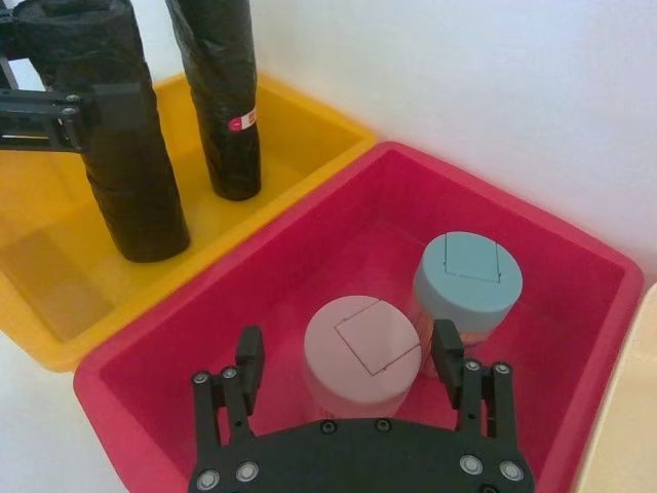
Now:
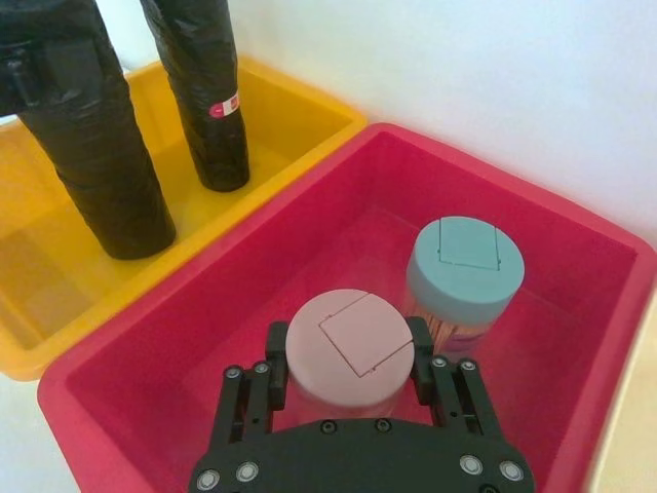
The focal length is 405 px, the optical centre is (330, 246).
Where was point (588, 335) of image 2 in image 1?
[579, 346]
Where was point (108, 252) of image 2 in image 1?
[124, 254]
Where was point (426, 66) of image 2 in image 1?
[434, 90]
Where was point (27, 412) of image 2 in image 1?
[47, 404]
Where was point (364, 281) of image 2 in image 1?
[370, 290]
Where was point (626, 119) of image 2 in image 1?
[617, 148]
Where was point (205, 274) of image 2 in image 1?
[226, 278]
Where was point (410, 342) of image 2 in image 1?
[417, 346]
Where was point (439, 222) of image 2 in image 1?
[445, 236]
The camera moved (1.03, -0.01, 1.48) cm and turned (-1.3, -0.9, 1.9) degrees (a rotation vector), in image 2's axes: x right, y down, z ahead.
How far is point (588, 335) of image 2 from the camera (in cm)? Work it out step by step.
In image 1: (579, 346)
Lens distortion: small
Without the rotation = (579, 346) rotated by (1.3, 0.9, -1.9) degrees = (590, 329)
Shift in y = 329 − 335 = -6 px, too small to triangulate
Depth by eye ≈ 20.6 cm
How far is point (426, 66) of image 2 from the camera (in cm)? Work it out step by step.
In image 1: (434, 90)
Lens distortion: small
Without the rotation = (434, 90) rotated by (1.3, 0.9, -1.9) degrees = (436, 75)
Shift in x = 436 − 426 = 10 px
Pixels from centre = 436 − 330 = 106 px
Depth = (focal length × move right − pixels from centre × move ahead) ÷ shift = (405 × 1.03 − 106 × 1.48) ÷ 10 = (417.15 − 156.88) ÷ 10 = 260.27 ÷ 10 = 26.0 cm
